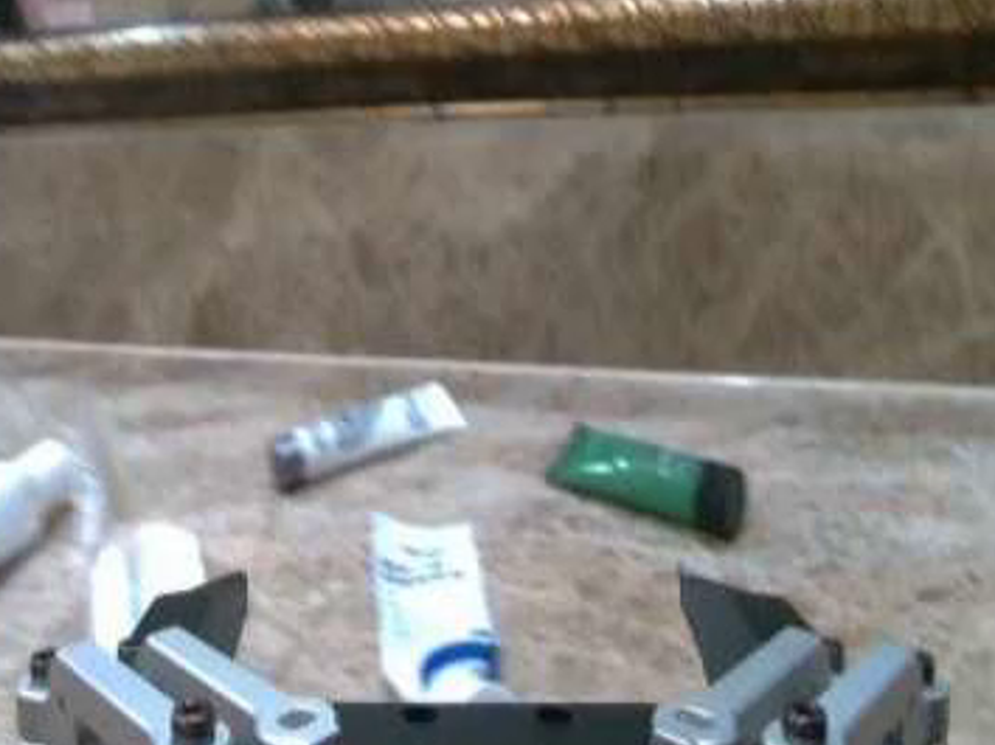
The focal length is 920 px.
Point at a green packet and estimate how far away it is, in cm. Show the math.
Position in the image: (639, 476)
Opposite edges: (563, 451), (743, 507)
Apparent size = √((743 - 563)² + (507 - 451)²) = 189 px
Actual size ≈ 9.7 cm
Distance from the camera = focal length · actual size / apparent size = 920 · 9.7 / 189 = 47.2 cm
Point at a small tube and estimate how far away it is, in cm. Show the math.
Position in the image: (420, 414)
Opposite edges: (270, 468), (454, 401)
Apparent size = √((454 - 270)² + (468 - 401)²) = 196 px
Actual size ≈ 11.6 cm
Distance from the camera = focal length · actual size / apparent size = 920 · 11.6 / 196 = 54.4 cm
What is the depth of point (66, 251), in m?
0.69
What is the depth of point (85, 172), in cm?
67.0
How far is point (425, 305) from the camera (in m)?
0.61
